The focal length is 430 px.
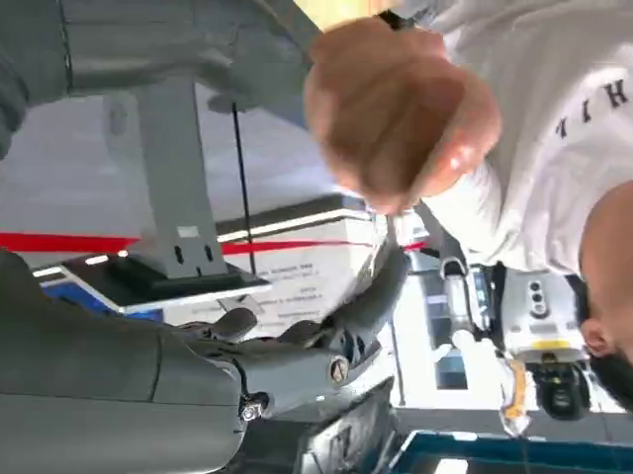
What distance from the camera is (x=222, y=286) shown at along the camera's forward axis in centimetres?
114.0

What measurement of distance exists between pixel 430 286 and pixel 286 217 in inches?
73.13

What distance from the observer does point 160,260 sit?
3.448ft

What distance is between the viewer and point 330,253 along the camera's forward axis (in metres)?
5.124

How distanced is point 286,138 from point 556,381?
216.2cm

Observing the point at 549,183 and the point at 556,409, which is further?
the point at 556,409

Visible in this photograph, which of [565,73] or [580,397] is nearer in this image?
[565,73]

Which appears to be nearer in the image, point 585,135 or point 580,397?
point 585,135

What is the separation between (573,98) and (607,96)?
0.043 meters

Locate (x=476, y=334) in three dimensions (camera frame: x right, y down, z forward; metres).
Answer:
(0.612, 0.376, 1.690)

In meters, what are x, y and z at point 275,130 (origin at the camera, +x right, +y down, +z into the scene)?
(-0.275, -0.704, 2.825)

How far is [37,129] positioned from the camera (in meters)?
2.169

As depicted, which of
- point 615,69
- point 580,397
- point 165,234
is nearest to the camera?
point 615,69

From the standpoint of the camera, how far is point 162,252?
1049 mm

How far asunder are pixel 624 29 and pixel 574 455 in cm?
348.2

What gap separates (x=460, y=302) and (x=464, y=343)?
15.9 cm

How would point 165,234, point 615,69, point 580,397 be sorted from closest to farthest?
point 615,69, point 165,234, point 580,397

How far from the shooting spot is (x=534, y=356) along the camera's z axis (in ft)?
5.207

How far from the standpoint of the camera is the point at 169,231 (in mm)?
1086

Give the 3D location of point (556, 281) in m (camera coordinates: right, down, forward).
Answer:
(0.832, 0.157, 1.545)

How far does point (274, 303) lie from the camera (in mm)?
5125

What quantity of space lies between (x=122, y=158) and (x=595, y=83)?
3.534ft

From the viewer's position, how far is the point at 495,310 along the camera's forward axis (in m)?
1.655
